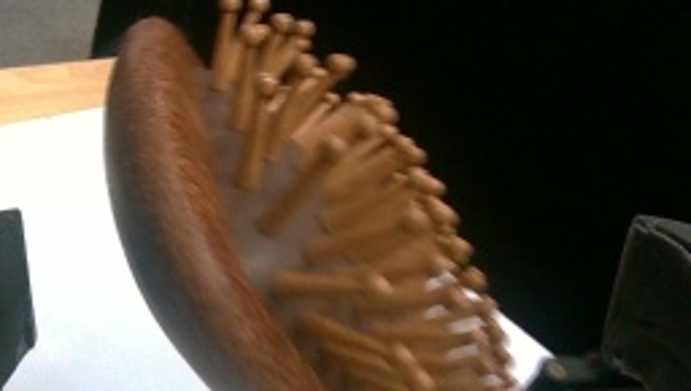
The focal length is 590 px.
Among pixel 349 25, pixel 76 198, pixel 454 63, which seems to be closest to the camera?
pixel 76 198

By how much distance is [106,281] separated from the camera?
0.338 metres

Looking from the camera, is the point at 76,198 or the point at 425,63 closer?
the point at 76,198

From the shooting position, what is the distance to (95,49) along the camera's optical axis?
142.9cm

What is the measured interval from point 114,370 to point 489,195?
38.22 inches

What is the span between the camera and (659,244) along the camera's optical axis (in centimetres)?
8.6

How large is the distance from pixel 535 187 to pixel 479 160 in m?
0.117

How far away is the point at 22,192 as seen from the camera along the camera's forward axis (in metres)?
0.360

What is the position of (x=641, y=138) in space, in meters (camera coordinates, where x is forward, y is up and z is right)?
(1.027, 0.091, 0.474)

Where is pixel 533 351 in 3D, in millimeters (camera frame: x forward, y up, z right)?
(496, -128, 150)

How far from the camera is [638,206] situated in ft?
3.431

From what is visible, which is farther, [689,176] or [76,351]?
[689,176]

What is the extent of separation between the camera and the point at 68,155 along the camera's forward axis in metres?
0.410

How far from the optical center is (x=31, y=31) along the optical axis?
164.4cm

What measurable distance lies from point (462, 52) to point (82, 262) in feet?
3.201

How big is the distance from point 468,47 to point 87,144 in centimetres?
89.0

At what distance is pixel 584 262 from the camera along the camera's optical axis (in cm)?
110.1
